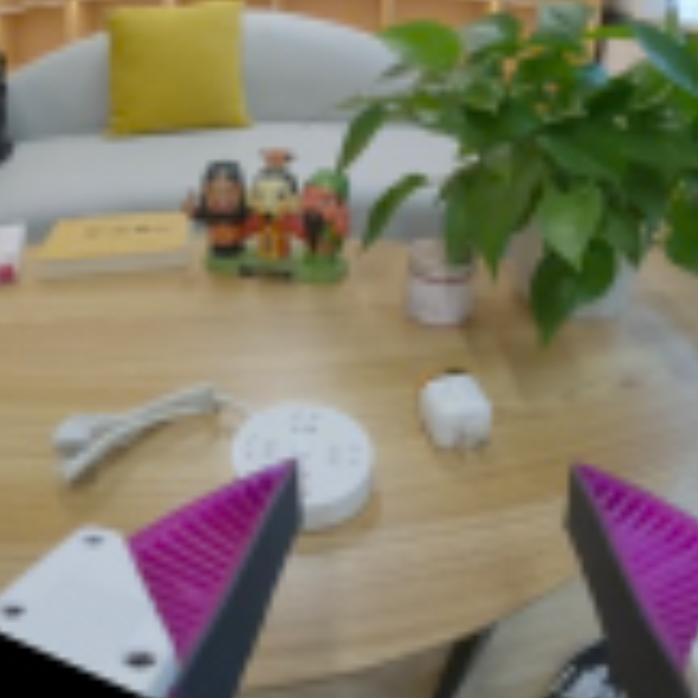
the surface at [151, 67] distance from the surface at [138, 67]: 0.04 m
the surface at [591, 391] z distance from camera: 0.49 m
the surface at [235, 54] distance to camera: 1.36 m
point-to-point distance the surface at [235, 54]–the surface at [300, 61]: 0.19 m
